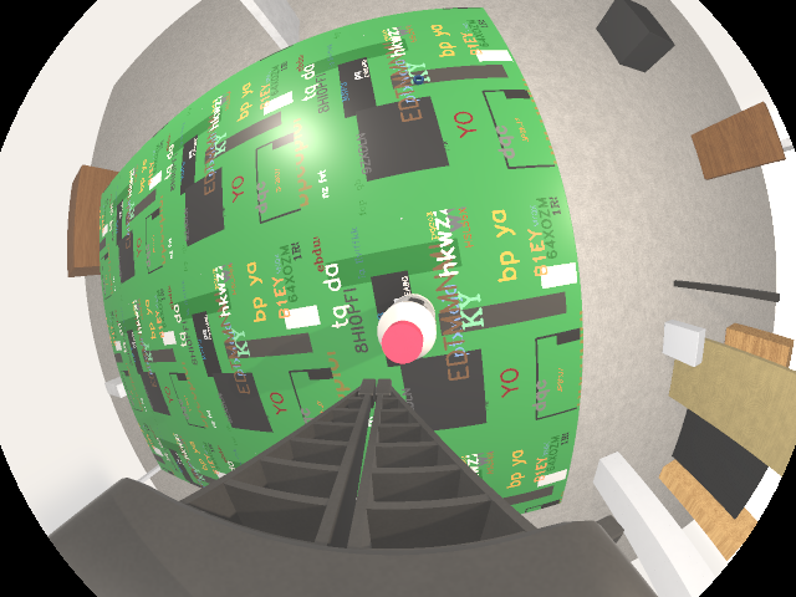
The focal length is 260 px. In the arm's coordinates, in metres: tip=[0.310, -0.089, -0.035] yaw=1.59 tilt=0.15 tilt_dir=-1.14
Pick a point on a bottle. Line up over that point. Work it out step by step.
Bottle: pixel (404, 333)
Where the gripper would land: (394, 347)
Offset right in the picture ≈ 0.007 m
Offset up in the picture ≈ 0.011 m
Picture right, in the arm's axes = (cos(yaw), sin(yaw)) = (cos(1.59), sin(1.59)) = (-0.019, 1.000)
Picture up, in the arm's axes = (-sin(yaw), cos(yaw)) = (-1.000, -0.019)
Move = offset right × picture right + offset up × picture up = 0.007 × (-0.019, 1.000) + 0.011 × (-1.000, -0.019) = (-0.011, 0.007) m
New position = tip + move = (0.310, -0.089) + (-0.011, 0.007) = (0.299, -0.082) m
Length of the move = √((-0.011)² + 0.007²) = 0.013 m
Lined up to begin with (within 0.02 m)? 0.013 < 0.02, so yes
